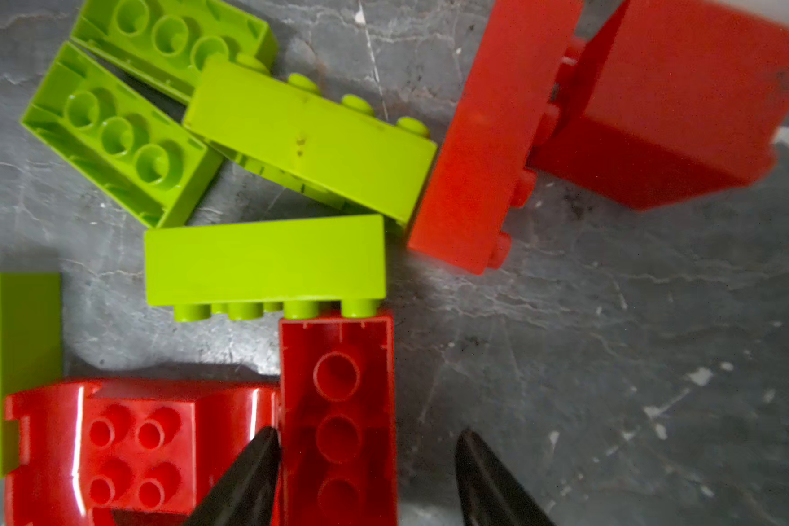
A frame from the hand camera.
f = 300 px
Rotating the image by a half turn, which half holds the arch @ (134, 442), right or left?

right

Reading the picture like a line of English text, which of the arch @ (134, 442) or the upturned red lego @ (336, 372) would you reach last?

the upturned red lego

